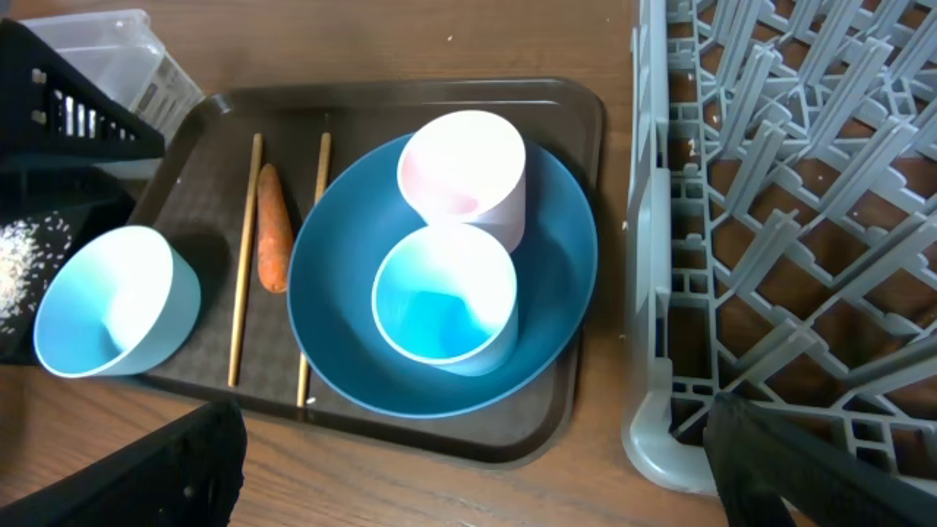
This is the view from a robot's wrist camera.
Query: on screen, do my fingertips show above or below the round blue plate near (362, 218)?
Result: below
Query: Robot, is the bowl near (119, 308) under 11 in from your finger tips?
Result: no
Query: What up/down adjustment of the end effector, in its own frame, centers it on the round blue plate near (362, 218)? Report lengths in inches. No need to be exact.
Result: down by 2 in
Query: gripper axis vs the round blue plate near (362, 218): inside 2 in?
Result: no
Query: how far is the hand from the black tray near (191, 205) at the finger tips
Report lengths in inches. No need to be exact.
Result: 17 in
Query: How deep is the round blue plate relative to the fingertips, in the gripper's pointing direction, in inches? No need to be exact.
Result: 10 in
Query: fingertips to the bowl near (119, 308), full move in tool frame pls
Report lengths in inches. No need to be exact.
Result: left by 12 in, down by 5 in and forward by 11 in
